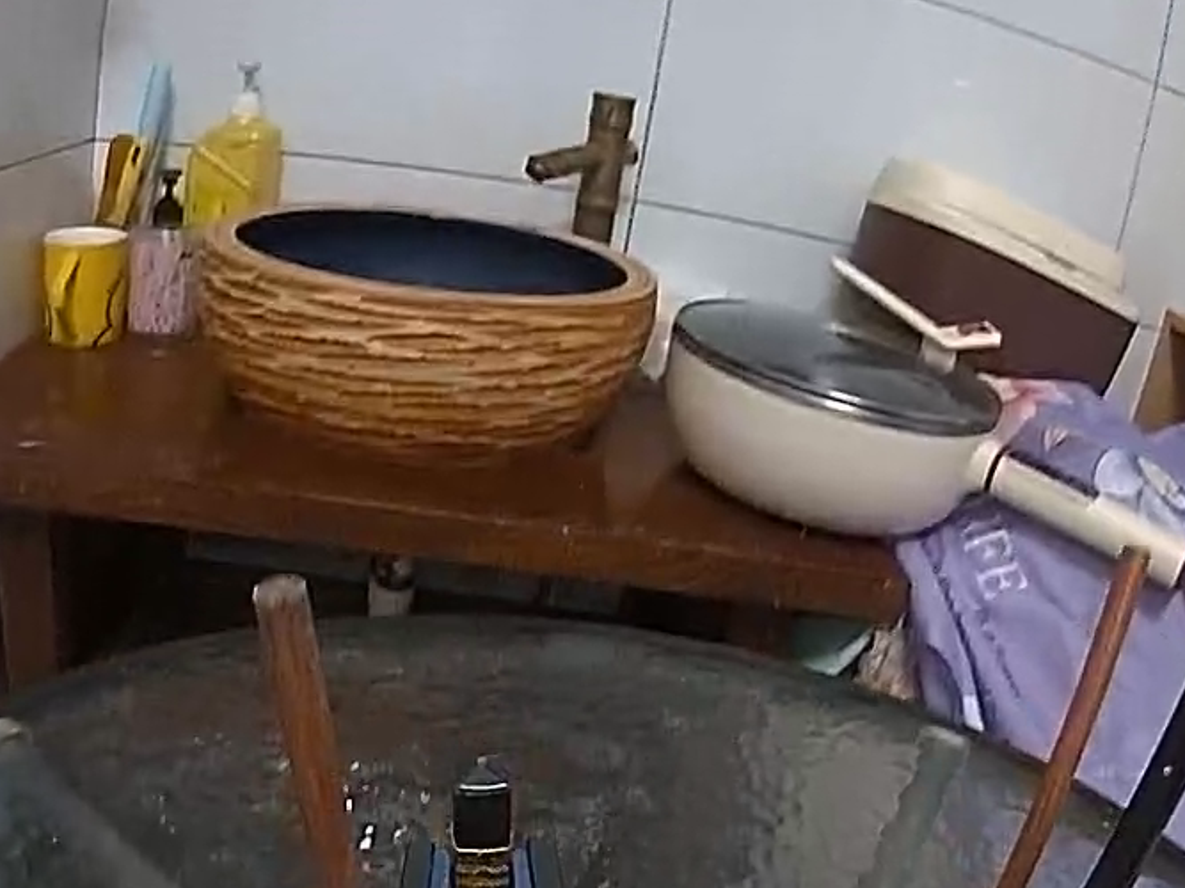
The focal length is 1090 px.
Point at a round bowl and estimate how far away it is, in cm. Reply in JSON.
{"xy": [373, 327], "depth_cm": 74.6}
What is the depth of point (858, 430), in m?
0.756
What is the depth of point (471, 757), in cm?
53.4
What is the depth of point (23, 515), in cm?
80.0
